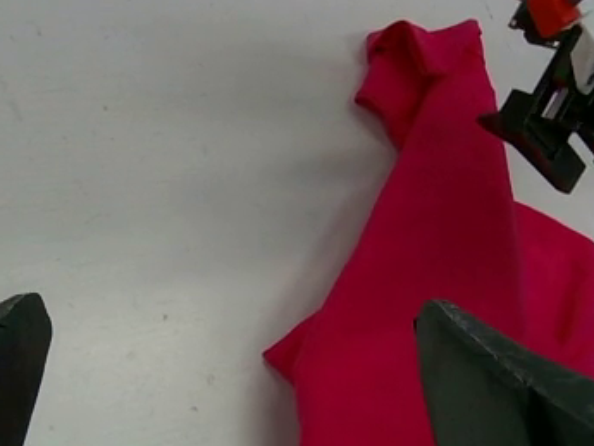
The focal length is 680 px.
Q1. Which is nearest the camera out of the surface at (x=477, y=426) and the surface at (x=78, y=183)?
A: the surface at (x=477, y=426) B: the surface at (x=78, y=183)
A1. A

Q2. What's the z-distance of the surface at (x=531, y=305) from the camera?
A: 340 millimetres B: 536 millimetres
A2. B

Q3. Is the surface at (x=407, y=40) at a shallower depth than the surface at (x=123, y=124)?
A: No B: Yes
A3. A

